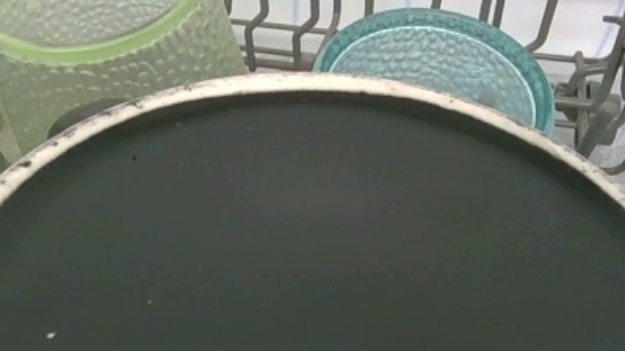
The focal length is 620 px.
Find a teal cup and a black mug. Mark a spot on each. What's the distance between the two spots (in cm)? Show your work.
Teal cup: pixel (440, 65), depth ≈ 14.6 cm
Black mug: pixel (321, 322), depth ≈ 8.2 cm
Gap in the image plane ≈ 5.5 cm
Depth gap = 14.6 - 8.2 = 6.4 cm
Straight-line distance = √(gap in the image plane² + depth gap²) = √(5.5² + 6.4²) = 8.4 cm
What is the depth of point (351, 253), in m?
0.091
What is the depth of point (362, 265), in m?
0.089
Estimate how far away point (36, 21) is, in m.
0.145
